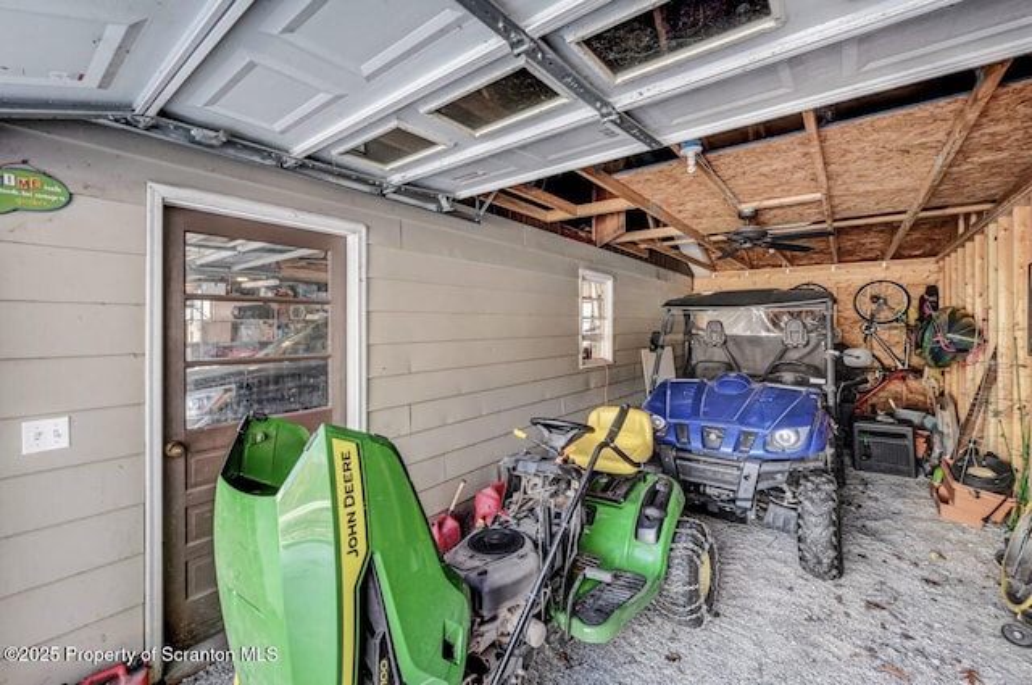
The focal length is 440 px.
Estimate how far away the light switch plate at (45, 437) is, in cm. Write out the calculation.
Endpoints: (21, 438), (70, 432)
True size ≈ 19.6 cm
Size in the image = sqrt((70 - 21)^2 + (438 - 432)^2) = 49 px
Depth = focal length * true size / size in the image = 440 * 19.6 / 49 = 176.0 cm
